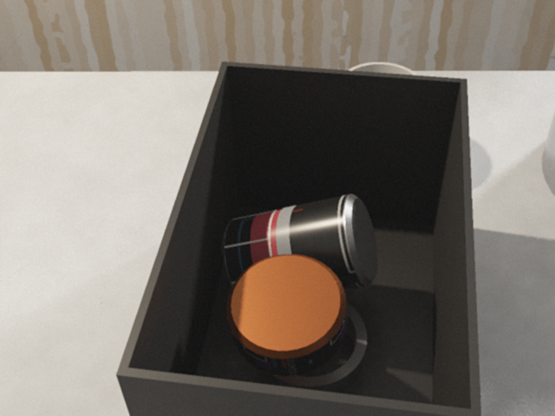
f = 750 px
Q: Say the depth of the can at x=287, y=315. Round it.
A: 21 inches
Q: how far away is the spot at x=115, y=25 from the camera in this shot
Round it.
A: 47 inches
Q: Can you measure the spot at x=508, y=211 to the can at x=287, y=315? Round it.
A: 12 inches
